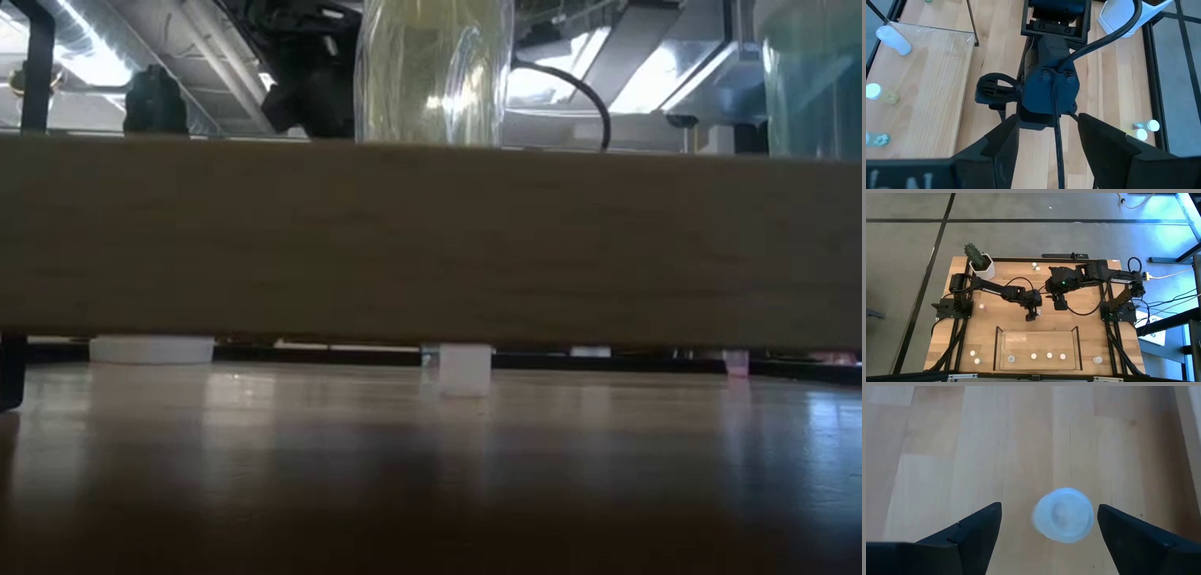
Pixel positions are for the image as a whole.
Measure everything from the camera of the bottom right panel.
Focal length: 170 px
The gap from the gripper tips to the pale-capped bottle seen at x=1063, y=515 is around 0.015 metres.
